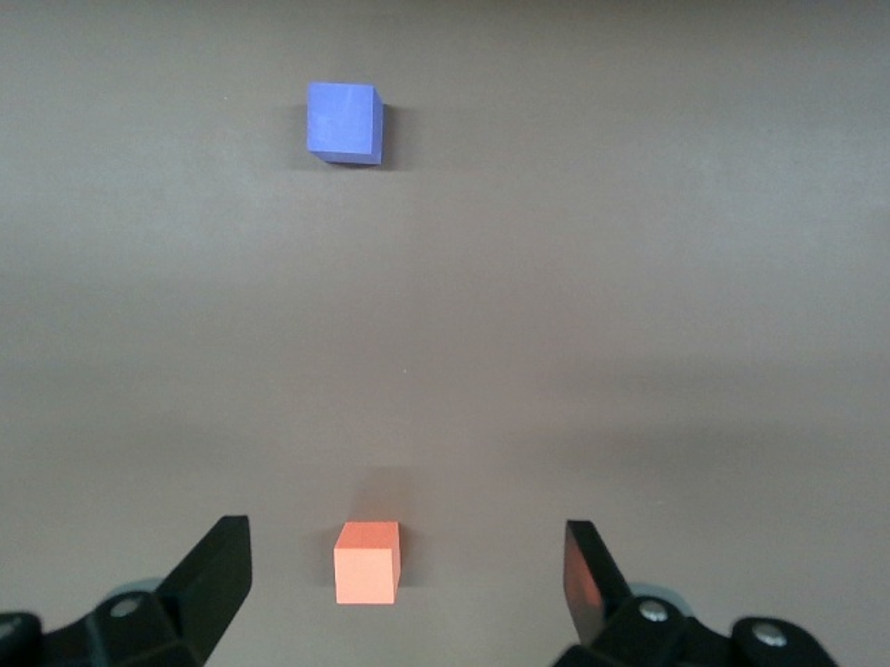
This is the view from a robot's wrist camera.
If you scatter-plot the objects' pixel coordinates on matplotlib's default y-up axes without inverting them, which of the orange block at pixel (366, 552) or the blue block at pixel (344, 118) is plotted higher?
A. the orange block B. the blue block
A
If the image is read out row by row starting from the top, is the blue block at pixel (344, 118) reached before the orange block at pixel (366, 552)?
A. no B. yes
B
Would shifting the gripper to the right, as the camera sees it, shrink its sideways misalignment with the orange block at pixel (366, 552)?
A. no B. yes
A
